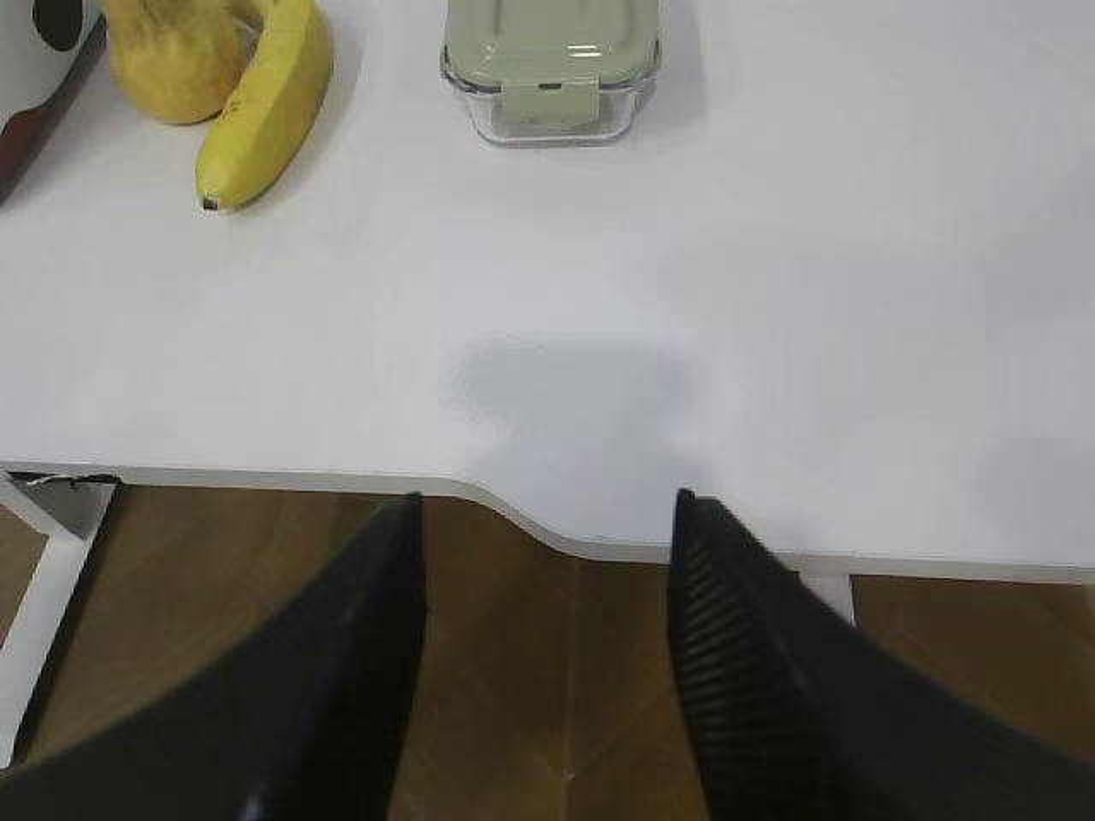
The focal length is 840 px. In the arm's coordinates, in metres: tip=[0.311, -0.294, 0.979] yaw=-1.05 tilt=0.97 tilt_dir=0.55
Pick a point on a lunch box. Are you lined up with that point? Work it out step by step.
Lunch box: pixel (551, 65)
Spot straight below the gripper: (557, 749)
Error right in the image ~ 0.004 m
Error up in the image ~ 0.287 m
Image right, in the arm's axes = (cos(yaw), sin(yaw)) = (cos(-1.05), sin(-1.05)) = (0.498, -0.867)
Image up, in the arm's axes = (-sin(yaw), cos(yaw)) = (0.867, 0.498)
Move = error right * image right + error up * image up = 0.004 * (0.498, -0.867) + 0.287 * (0.867, 0.498) = (0.251, 0.139) m
Target = tip + move = (0.311, -0.294) + (0.251, 0.139) = (0.562, -0.155) m
Distance to move = sqrt(0.251**2 + 0.139**2) = 0.287 m
Lined up (within 0.02 m)? 0.287 >= 0.02, so no
